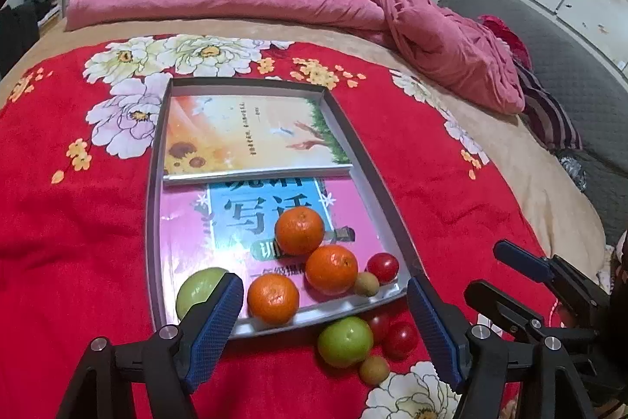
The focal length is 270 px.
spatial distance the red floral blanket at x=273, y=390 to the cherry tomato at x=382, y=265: 0.140m
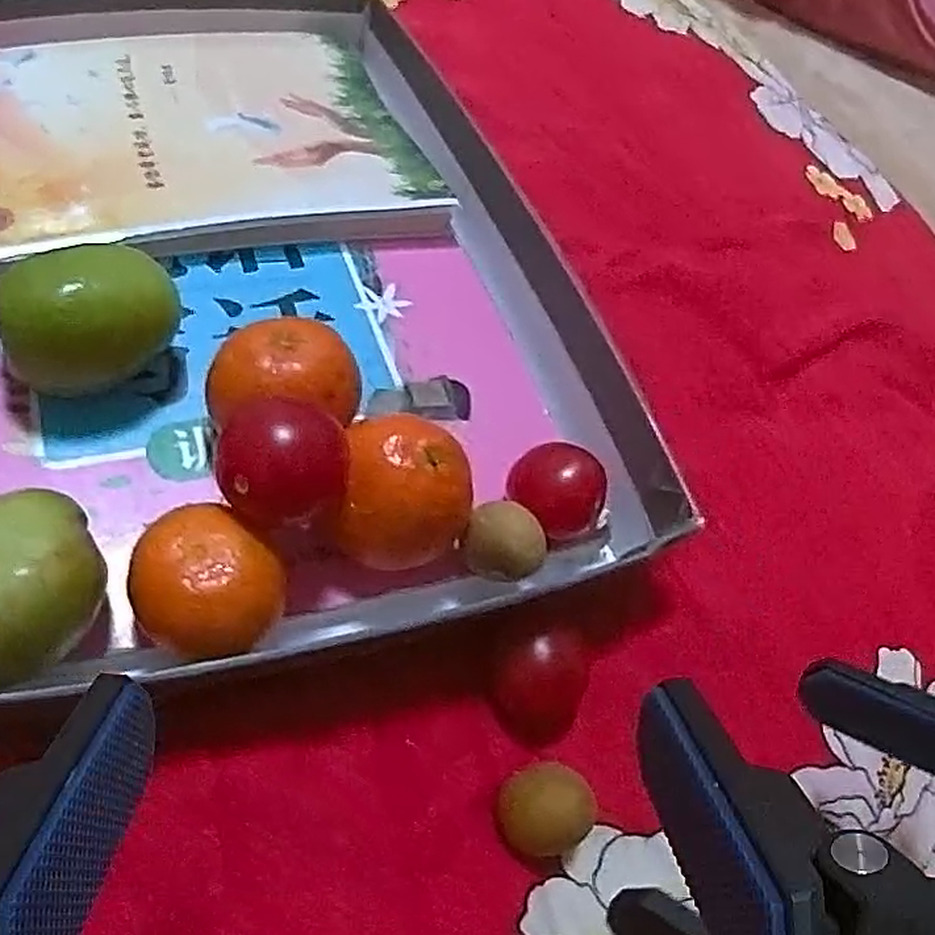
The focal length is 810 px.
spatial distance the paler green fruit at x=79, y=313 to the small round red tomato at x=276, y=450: 0.073m
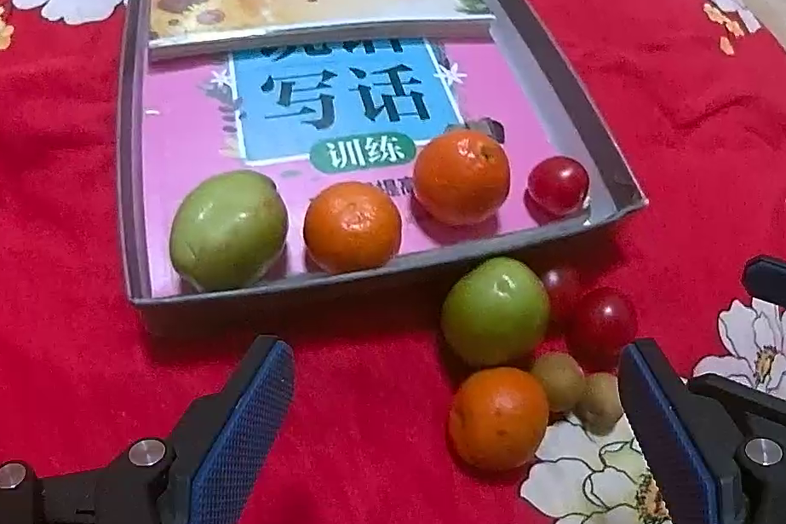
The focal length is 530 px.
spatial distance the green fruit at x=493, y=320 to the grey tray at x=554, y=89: 0.158m
